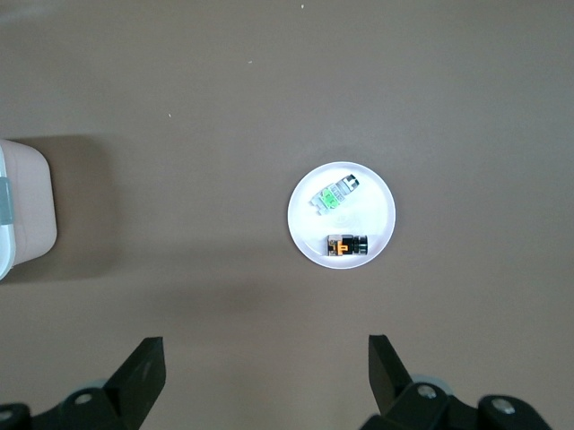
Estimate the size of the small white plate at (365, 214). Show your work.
True size ≈ 18.3 cm
Edges: (288, 215), (395, 215)
Size in the image = 395 − 288 = 107 px
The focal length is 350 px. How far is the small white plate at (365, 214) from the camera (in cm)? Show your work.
Distance from the camera = focal length × true size / size in the image = 350 × 18.3 / 107 = 59.9 cm
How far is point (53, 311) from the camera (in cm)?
63.2
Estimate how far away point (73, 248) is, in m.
0.62
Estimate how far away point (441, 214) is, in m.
0.61
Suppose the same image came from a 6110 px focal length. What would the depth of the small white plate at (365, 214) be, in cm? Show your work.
Distance from the camera = focal length × true size / size in the image = 6110 × 18.3 / 107 = 1045.0 cm
